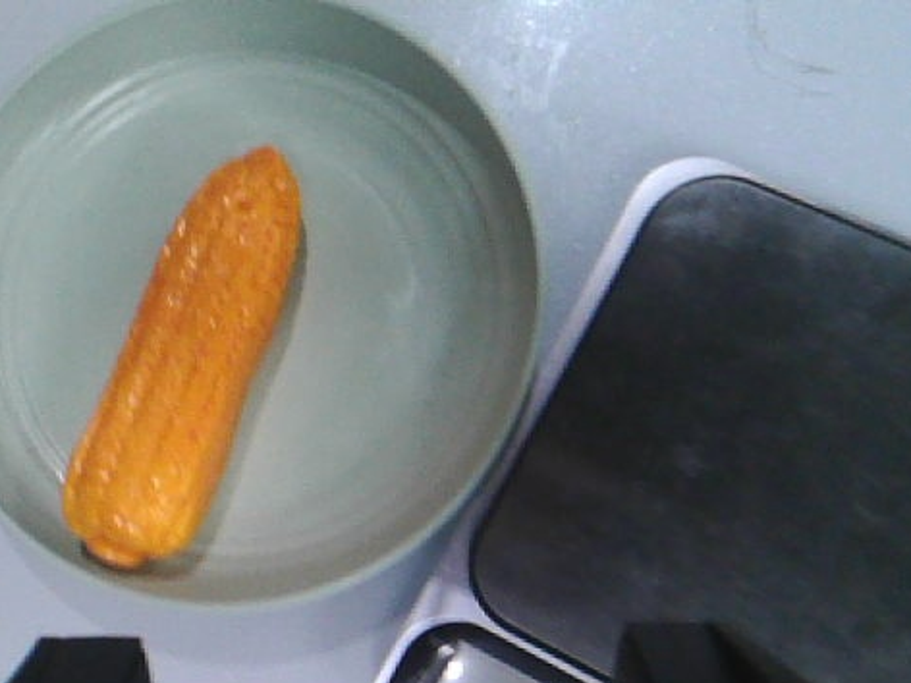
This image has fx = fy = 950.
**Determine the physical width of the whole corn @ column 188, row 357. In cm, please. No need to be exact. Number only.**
4

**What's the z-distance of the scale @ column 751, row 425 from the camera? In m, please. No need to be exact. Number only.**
0.26

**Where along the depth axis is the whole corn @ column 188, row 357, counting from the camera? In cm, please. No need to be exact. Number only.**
28

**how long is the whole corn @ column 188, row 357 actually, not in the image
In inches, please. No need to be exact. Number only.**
5

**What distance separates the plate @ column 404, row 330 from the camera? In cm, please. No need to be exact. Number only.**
30

